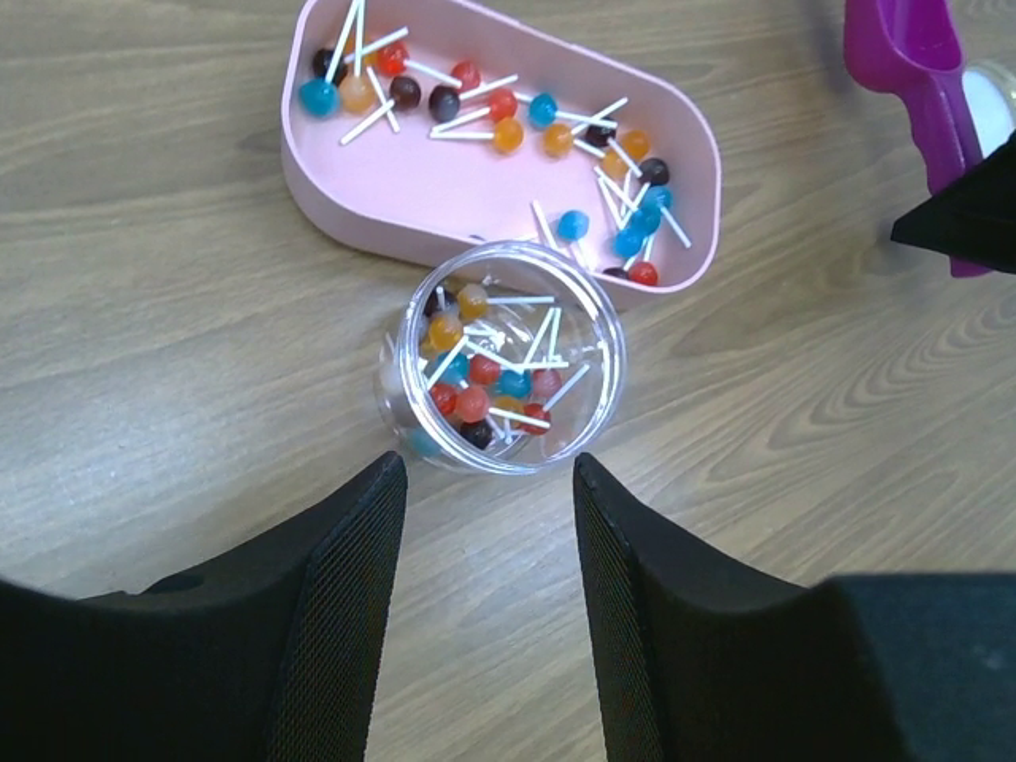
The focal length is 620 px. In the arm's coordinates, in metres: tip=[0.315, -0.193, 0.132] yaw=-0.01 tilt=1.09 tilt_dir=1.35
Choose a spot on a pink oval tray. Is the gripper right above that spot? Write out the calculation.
Pink oval tray: pixel (342, 175)
Spot straight below the gripper: (388, 480)
Offset right in the image ≈ -0.025 m
Offset up in the image ≈ 0.127 m
Image right, in the arm's axes = (cos(yaw), sin(yaw)) = (cos(-0.01), sin(-0.01)) = (1.000, -0.010)
Image up, in the arm's axes = (-sin(yaw), cos(yaw)) = (0.010, 1.000)
Move = offset right × image right + offset up × image up = -0.025 × (1.000, -0.010) + 0.127 × (0.010, 1.000) = (-0.024, 0.127) m
Goal = tip + move = (0.315, -0.193) + (-0.024, 0.127) = (0.291, -0.066) m
Distance to move = √((-0.024)² + 0.127²) = 0.129 m
Lined up (within 0.02 m)? 0.129 ≥ 0.02, so no
